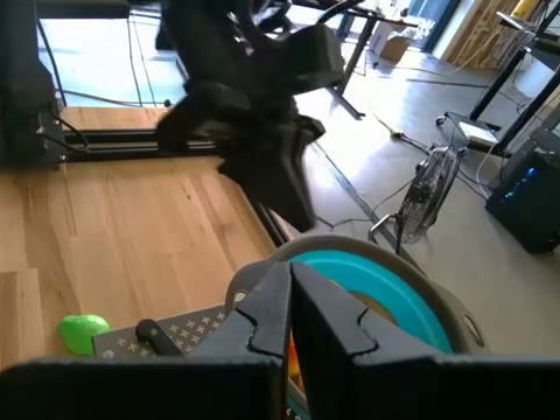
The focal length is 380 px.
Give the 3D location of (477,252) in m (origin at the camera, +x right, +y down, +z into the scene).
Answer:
(1.225, 0.265, 2.406)

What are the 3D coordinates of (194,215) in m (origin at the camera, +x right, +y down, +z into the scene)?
(-0.150, 0.009, 0.653)

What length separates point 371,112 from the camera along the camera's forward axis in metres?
3.46

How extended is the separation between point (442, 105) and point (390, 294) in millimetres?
4297

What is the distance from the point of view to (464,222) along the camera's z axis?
2.63 metres

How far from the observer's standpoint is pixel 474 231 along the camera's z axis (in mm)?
2576

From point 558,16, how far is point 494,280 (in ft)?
7.04

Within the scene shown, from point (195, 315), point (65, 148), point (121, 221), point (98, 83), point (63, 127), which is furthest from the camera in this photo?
point (98, 83)

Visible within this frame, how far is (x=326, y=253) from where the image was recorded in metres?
0.39

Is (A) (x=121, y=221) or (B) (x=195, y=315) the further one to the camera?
(A) (x=121, y=221)

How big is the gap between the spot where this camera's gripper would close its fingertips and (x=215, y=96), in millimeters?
134

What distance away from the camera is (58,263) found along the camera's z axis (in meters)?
0.51

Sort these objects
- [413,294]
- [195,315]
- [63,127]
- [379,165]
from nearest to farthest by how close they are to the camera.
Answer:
[195,315]
[413,294]
[63,127]
[379,165]

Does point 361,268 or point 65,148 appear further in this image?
point 65,148

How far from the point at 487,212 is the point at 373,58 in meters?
2.67

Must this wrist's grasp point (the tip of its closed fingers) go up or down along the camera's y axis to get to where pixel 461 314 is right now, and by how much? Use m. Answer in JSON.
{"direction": "down", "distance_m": 0.082}

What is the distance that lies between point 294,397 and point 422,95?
4.50 metres

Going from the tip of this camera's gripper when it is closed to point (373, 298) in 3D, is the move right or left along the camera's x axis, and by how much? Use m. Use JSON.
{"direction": "right", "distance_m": 0.093}

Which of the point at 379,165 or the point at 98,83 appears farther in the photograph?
the point at 379,165

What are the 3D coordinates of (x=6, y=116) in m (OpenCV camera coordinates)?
(-0.441, -0.151, 0.577)

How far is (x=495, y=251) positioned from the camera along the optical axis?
97.59 inches

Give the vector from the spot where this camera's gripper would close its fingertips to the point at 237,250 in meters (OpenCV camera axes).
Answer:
(-0.076, 0.049, 0.518)

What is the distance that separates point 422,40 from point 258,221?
219.42 inches

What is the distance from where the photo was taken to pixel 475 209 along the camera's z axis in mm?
2785

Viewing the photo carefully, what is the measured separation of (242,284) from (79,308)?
0.28 m

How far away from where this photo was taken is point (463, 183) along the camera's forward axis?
301.4 cm

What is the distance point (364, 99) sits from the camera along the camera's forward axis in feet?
11.89
